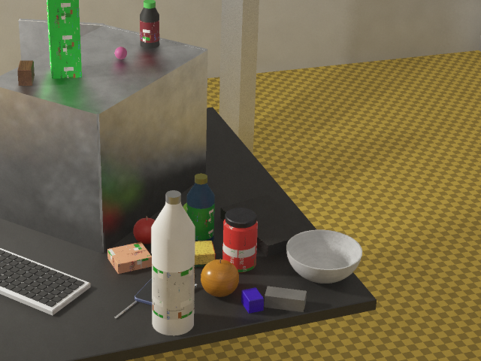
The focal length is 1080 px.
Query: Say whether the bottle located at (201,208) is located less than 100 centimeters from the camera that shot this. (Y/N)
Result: N
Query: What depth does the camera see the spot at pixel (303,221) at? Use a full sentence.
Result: The z-distance from the camera to the spot at pixel (303,221) is 261 centimeters.
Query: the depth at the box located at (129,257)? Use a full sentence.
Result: From the lens, the box located at (129,257) is about 245 centimeters away.
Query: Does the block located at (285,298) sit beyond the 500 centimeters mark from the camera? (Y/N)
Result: N
